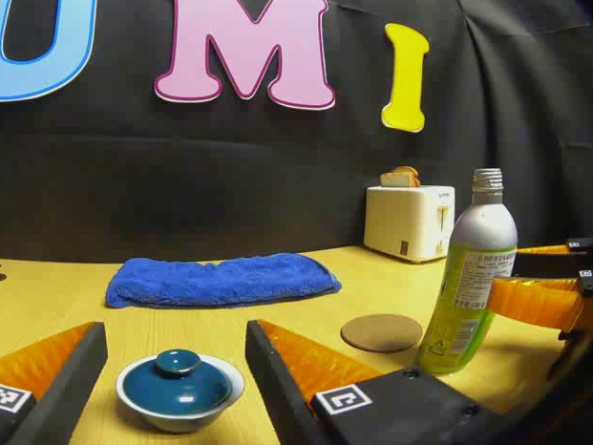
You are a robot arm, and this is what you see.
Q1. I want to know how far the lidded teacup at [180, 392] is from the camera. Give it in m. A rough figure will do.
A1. 0.13 metres.

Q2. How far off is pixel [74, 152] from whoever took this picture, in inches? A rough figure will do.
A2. 15 inches.

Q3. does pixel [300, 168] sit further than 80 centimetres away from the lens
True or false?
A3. False.

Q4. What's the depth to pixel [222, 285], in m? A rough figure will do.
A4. 0.38 metres.

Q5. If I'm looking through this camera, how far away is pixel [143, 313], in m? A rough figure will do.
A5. 0.32 metres.

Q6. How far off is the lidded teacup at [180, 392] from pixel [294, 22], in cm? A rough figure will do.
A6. 64 centimetres.

